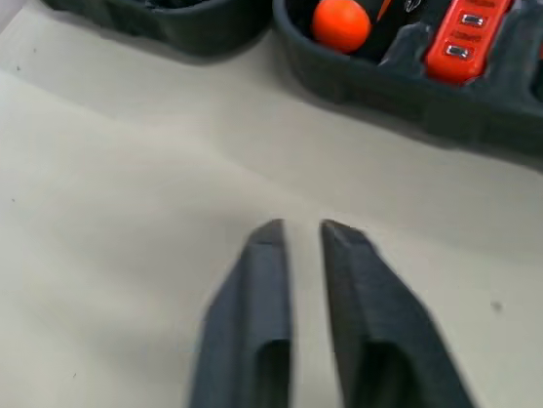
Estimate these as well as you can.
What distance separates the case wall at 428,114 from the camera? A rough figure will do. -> About 121 millimeters.
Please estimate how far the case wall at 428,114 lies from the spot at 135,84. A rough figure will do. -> About 119 millimeters.
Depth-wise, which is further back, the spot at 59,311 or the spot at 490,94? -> The spot at 59,311.
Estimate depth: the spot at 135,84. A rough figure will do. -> About 165 millimeters.
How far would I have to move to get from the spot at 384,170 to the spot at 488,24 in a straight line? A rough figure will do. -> About 56 millimeters.
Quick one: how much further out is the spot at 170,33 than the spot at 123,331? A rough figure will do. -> About 25 millimeters.
